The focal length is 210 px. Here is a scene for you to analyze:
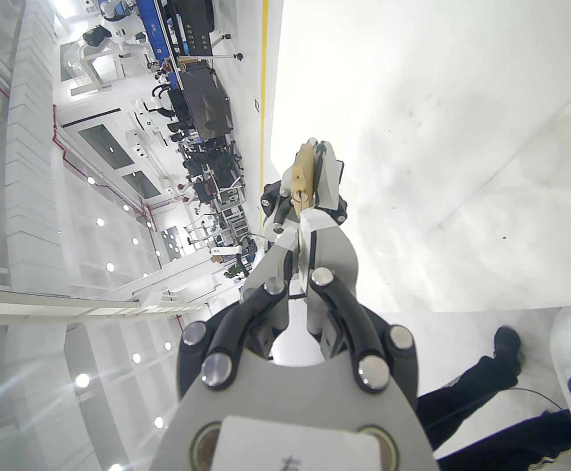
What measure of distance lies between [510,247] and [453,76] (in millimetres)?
188

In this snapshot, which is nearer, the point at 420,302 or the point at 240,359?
the point at 240,359

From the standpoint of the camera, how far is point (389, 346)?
6.7 cm

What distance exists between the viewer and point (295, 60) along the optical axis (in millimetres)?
405

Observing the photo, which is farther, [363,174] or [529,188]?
[363,174]

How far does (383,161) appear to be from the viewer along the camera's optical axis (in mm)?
322

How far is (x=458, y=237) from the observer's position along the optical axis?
0.884ft

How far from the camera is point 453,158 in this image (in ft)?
0.768

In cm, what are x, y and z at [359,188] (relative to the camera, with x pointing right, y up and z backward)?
(13.0, 7.0, -40.1)

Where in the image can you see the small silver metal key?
(303, 203)

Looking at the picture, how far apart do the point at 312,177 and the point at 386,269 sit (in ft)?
1.153

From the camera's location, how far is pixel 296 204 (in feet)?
0.524

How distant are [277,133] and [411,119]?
422 mm

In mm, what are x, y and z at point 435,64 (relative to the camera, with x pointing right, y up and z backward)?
(148, 164, -210)

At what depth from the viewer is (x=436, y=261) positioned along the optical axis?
1.036 ft

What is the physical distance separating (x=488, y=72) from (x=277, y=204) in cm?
22.1

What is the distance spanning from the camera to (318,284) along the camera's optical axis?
85 mm

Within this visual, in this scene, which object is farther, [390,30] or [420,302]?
[420,302]
